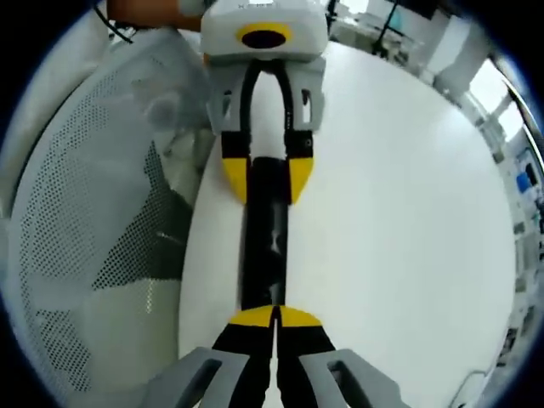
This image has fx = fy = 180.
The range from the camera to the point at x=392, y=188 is 19.8 centimetres.
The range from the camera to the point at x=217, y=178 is 18.6 centimetres.
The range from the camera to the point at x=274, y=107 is 22.6 centimetres.
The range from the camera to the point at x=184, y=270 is 15.7 centimetres.
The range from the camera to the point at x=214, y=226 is 17.1 centimetres.
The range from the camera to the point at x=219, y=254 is 16.4 centimetres.
